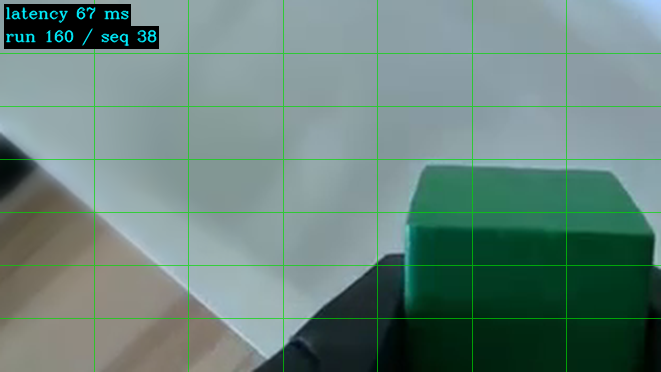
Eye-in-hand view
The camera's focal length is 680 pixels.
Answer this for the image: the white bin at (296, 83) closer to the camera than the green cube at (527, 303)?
no
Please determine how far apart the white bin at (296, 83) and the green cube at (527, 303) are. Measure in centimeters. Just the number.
18.0
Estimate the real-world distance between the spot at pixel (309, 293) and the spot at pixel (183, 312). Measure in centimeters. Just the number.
4.5
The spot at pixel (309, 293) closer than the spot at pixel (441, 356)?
no
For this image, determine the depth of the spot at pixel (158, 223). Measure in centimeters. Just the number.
19.9
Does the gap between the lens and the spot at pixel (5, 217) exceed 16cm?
yes
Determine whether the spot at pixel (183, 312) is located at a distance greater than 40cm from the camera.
no
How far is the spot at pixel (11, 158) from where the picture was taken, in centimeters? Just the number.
26.2
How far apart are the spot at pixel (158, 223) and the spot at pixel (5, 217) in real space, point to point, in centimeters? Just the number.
9.8
